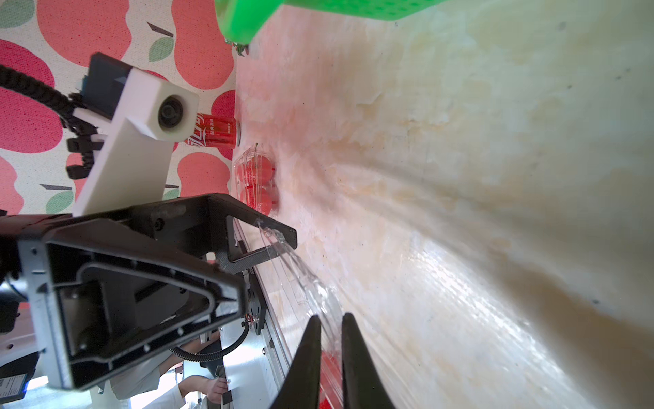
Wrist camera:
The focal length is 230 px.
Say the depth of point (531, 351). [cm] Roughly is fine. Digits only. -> 9
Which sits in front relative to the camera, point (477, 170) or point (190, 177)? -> point (477, 170)
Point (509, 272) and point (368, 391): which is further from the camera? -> point (509, 272)
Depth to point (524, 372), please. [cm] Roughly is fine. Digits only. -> 9
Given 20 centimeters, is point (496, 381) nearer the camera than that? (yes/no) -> yes
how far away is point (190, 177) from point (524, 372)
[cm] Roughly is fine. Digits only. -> 73
